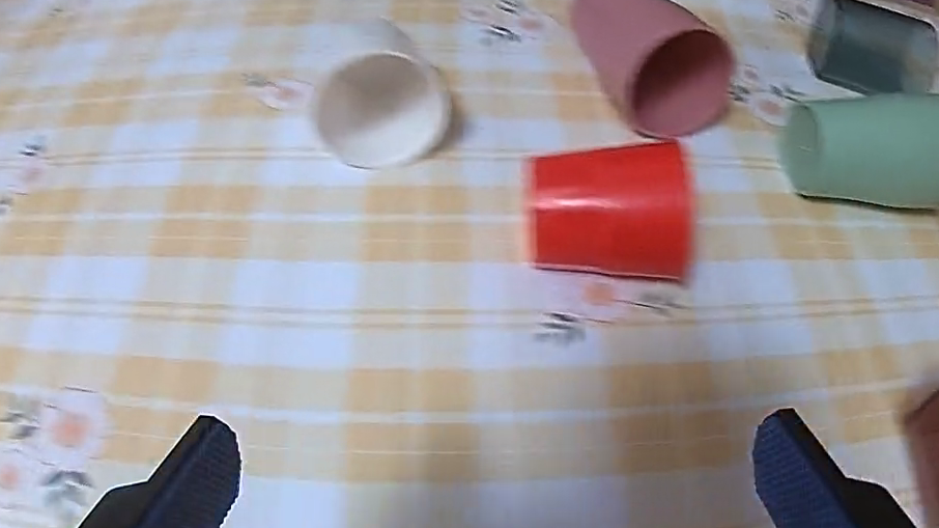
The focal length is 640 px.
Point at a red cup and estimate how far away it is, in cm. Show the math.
Location: (608, 212)
Endpoints: (529, 211), (691, 211)
Size in the image = 691 - 529 = 162 px
Physical size ~ 6.6 cm
Depth = focal length * physical size / size in the image = 640 * 6.6 / 162 = 26.1 cm
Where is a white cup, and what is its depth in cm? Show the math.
Location: (378, 99)
Endpoints: (312, 108), (442, 79)
Size in the image = sqrt((442 - 312)**2 + (108 - 79)**2) = 133 px
Physical size ~ 6.5 cm
Depth = focal length * physical size / size in the image = 640 * 6.5 / 133 = 31.3 cm
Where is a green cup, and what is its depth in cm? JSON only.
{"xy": [897, 150], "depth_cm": 30.2}
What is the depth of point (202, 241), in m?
0.29
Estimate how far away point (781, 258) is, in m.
0.31
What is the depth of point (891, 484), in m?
0.23
